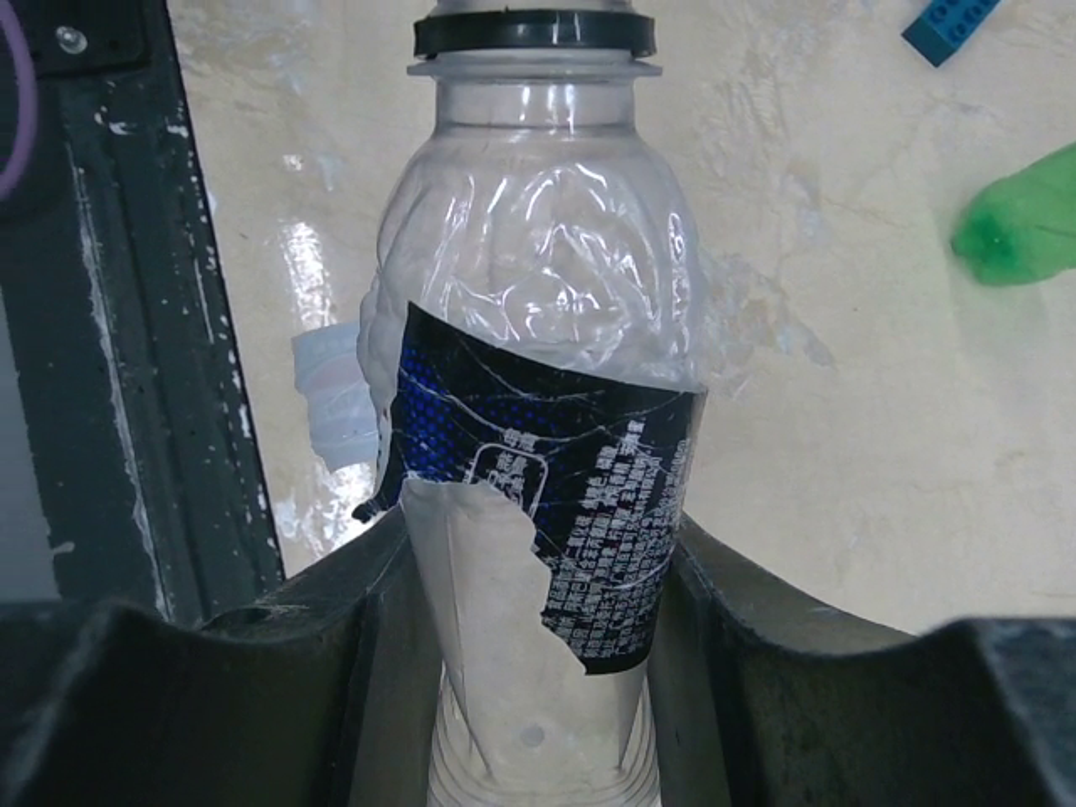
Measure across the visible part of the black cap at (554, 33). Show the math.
Physical span ≈ 2.8 cm
Endpoints: (415, 34), (653, 33)
Apparent span = sqrt((653 - 415)^2 + (34 - 33)^2) = 238 px
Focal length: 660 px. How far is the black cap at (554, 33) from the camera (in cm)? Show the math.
Depth = focal length * physical span / apparent span = 660 * 2.8 / 238 = 7.8 cm
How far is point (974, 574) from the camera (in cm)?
39.9
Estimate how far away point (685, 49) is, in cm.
40.0
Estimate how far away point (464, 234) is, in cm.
7.6
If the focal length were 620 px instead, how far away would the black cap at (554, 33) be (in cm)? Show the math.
Depth = focal length * physical span / apparent span = 620 * 2.8 / 238 = 7.3 cm
